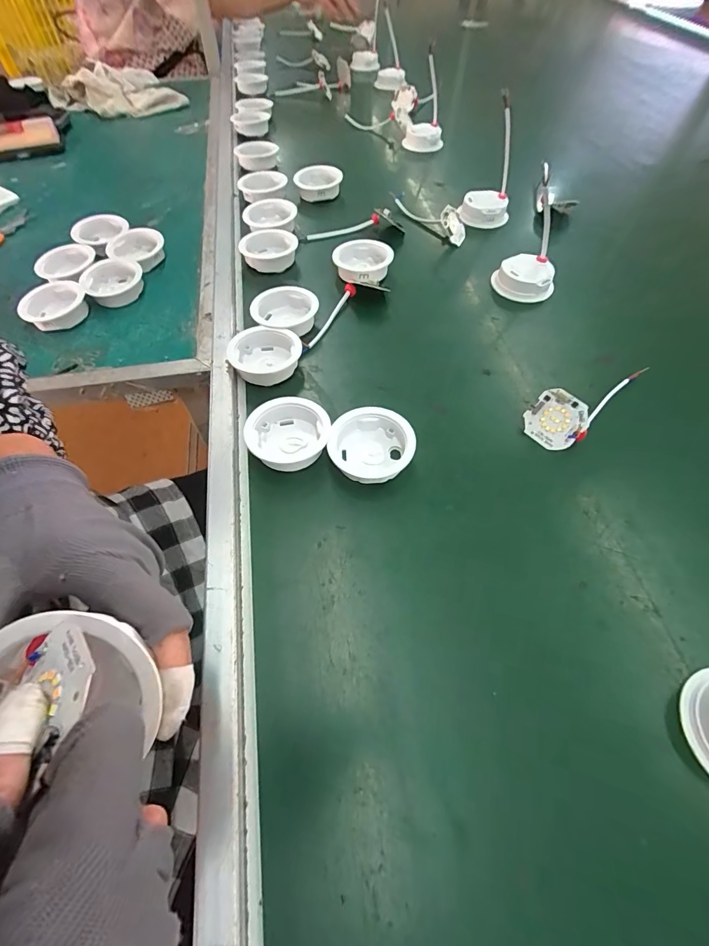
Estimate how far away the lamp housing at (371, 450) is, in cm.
34.9
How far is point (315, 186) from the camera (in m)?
0.602
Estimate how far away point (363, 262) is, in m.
0.493
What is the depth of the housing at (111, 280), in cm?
50.3
